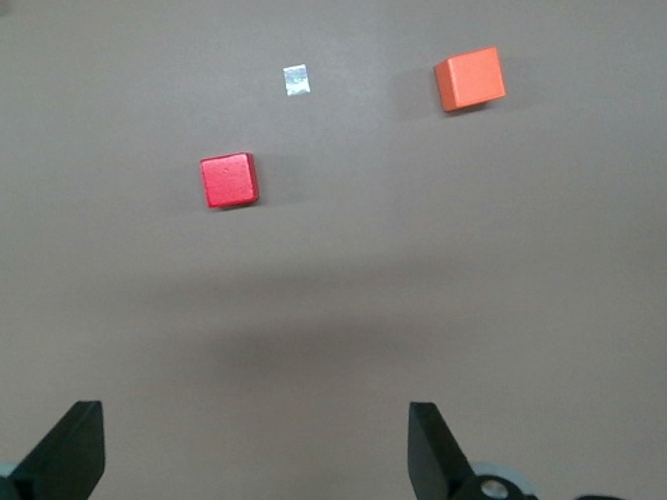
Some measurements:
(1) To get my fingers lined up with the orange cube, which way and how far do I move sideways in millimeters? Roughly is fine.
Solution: 185 mm right
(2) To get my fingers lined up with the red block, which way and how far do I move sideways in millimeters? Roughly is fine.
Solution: 50 mm left
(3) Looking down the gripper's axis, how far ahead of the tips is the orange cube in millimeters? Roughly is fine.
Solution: approx. 355 mm
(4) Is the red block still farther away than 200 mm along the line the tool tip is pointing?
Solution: yes
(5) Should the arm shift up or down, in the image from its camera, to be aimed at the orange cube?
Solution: up
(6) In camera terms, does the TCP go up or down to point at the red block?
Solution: up
